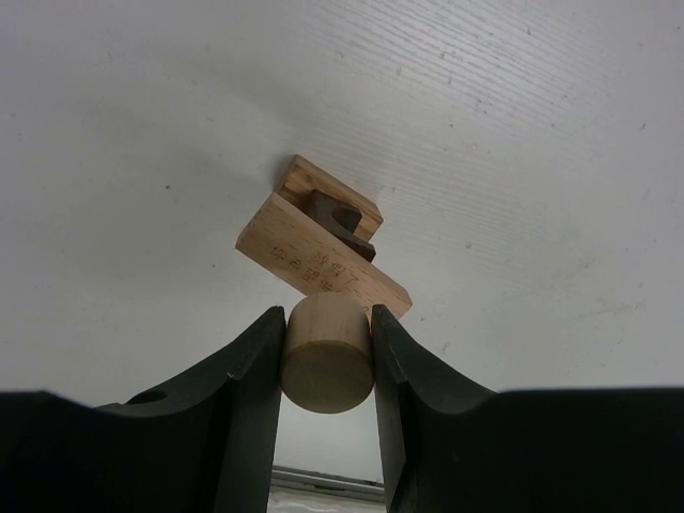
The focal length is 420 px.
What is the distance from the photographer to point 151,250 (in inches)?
10.54

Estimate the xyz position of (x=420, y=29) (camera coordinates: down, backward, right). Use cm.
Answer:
(-12.5, -22.8, 4.2)

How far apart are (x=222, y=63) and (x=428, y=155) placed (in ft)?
0.420

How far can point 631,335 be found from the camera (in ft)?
1.101

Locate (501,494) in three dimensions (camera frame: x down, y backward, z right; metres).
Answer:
(0.021, -0.037, 0.014)

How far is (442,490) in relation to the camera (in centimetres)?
5.7

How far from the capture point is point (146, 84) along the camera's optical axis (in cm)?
22.7

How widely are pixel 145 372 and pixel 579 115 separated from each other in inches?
13.42

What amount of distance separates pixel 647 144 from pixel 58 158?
1.179 ft

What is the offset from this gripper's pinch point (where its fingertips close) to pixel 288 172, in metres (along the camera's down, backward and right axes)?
(-0.068, -0.088, -0.026)

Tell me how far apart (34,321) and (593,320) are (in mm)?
405

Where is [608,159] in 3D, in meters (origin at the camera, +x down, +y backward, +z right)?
(-0.064, -0.270, 0.171)

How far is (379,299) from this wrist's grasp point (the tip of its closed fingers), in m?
0.035

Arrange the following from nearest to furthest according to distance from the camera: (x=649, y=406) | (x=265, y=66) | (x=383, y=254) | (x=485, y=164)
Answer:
(x=649, y=406)
(x=265, y=66)
(x=485, y=164)
(x=383, y=254)

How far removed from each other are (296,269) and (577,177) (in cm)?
20.9

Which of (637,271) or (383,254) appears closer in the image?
(383,254)

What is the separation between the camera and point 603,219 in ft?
0.946

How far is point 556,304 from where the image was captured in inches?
12.41

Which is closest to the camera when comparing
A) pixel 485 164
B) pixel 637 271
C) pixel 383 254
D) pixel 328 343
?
pixel 328 343

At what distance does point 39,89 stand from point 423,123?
8.34 inches

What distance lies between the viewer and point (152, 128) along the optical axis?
23.6 centimetres

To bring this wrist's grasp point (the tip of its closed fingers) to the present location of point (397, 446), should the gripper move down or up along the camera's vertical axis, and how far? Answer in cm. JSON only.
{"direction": "down", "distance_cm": 1.7}

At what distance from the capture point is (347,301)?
0.142m

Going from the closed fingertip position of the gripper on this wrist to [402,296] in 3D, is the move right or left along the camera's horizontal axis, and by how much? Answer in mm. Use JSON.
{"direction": "right", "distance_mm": 30}

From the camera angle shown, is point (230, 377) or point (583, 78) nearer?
point (230, 377)

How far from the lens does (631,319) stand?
0.328 metres

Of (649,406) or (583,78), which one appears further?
(583,78)
